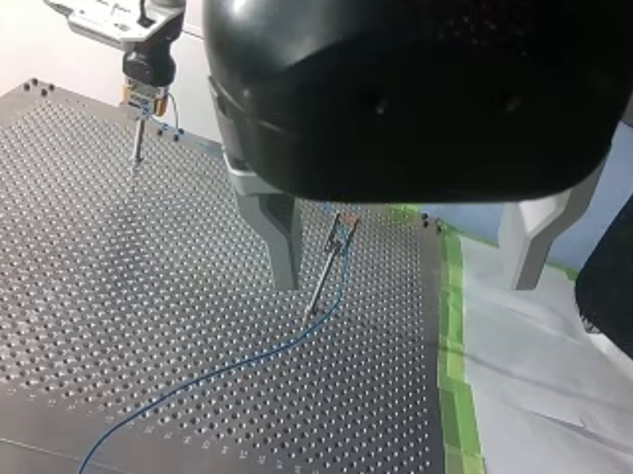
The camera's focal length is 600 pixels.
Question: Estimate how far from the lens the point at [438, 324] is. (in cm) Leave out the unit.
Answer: 92.3

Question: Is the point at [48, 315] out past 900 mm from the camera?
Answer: no

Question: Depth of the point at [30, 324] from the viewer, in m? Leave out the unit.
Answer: 0.699

